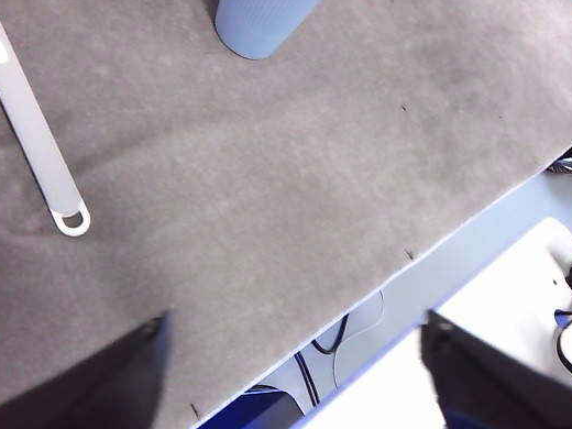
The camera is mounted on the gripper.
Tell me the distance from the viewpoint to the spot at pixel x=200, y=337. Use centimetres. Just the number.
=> 31.4
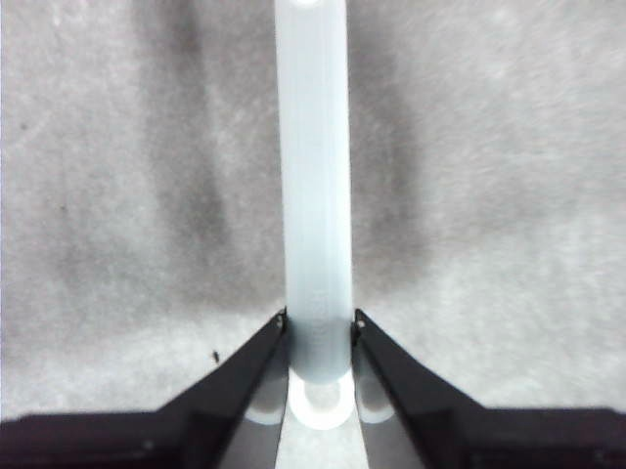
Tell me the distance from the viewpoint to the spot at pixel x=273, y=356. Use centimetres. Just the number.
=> 10.3
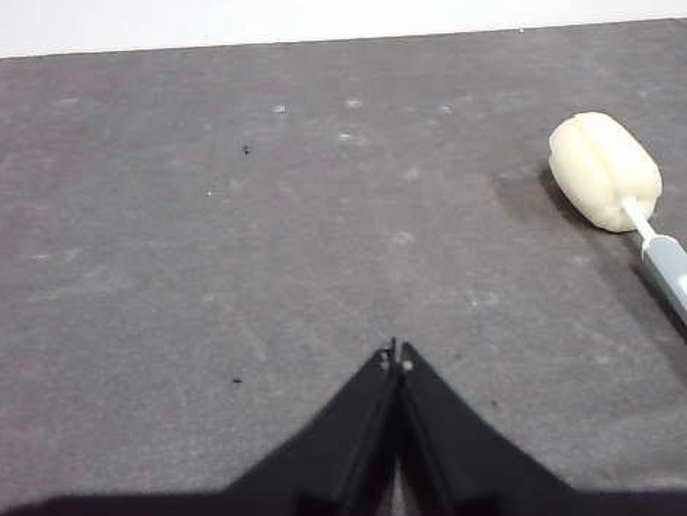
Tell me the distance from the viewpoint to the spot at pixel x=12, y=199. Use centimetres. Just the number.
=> 45.1
